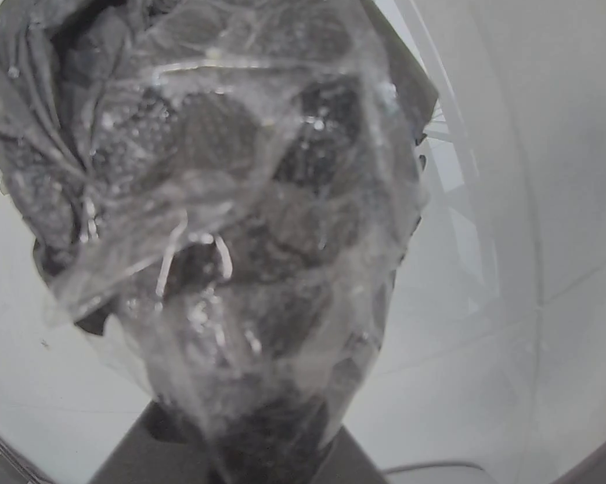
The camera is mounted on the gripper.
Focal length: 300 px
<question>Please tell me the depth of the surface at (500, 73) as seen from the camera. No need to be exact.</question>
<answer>Approx. 11 cm.</answer>
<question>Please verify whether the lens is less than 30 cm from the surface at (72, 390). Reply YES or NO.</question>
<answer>YES.</answer>
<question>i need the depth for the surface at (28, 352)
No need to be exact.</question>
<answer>Approx. 18 cm.</answer>
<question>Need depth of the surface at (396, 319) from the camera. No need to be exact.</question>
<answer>Approx. 15 cm.</answer>
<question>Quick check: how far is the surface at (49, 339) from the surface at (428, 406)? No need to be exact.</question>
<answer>Approx. 26 cm.</answer>
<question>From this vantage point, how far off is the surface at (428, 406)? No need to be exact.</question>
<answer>Approx. 18 cm.</answer>
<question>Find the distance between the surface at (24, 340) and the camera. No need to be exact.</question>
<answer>Approx. 17 cm.</answer>
